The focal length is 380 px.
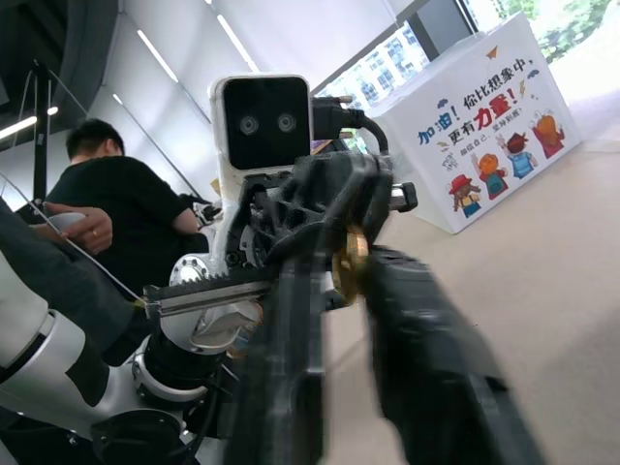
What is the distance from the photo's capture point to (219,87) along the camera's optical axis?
16.2cm

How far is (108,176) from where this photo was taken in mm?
1048

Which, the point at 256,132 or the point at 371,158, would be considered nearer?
the point at 371,158

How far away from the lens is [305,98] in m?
0.178

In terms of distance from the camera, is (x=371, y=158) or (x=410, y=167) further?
(x=410, y=167)

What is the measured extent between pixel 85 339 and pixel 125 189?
33.73 inches

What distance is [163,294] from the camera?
0.402 feet

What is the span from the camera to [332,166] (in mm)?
98

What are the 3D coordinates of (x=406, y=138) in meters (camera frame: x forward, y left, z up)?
(0.350, -0.093, 0.088)

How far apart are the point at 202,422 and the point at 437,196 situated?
0.280 m

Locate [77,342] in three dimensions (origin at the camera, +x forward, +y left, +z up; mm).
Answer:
(274, 161, -76)

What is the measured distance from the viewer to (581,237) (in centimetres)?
25.5

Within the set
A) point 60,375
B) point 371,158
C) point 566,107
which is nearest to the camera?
point 371,158

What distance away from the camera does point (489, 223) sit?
342 mm

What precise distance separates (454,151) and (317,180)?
0.287m

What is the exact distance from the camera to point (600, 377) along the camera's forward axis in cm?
17.7

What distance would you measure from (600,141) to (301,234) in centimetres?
35.2

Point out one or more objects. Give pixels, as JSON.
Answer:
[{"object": "black shirt", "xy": [136, 211]}]
